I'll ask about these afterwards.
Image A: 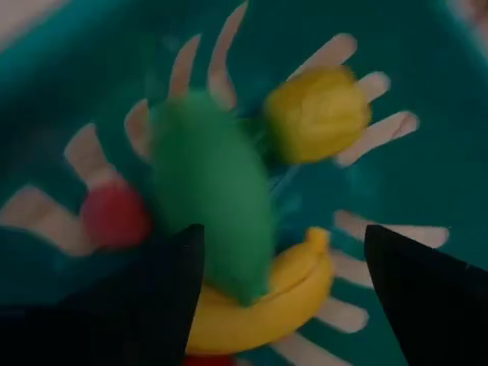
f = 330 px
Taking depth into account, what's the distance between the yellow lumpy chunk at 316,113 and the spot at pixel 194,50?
78mm
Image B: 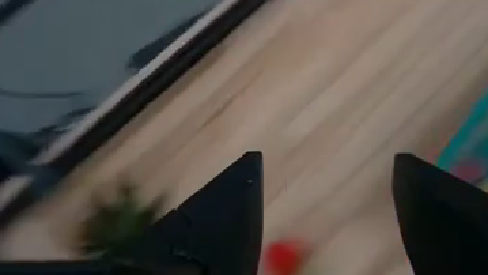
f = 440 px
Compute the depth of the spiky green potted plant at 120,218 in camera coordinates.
494mm
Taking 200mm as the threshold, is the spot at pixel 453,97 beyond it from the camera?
Yes
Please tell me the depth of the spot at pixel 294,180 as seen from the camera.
487mm
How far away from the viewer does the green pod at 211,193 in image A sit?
126mm
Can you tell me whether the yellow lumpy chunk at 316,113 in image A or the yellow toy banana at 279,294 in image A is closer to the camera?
The yellow toy banana
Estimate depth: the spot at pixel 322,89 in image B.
507mm
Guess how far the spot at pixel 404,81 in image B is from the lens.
496mm
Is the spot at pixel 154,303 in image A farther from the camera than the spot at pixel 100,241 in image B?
No
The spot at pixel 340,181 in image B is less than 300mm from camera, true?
No
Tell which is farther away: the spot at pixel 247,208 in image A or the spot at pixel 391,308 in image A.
The spot at pixel 247,208 in image A
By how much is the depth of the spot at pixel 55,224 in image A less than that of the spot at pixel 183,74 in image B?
387mm
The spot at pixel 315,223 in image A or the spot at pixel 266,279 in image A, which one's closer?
The spot at pixel 266,279 in image A
